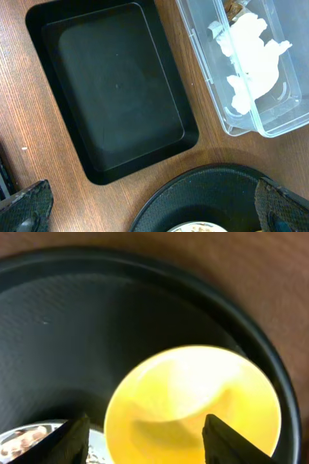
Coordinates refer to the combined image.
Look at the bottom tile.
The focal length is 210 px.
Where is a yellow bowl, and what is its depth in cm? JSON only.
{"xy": [198, 400], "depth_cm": 18.3}
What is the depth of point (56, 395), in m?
0.188
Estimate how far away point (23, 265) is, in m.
0.156
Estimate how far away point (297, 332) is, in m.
0.186
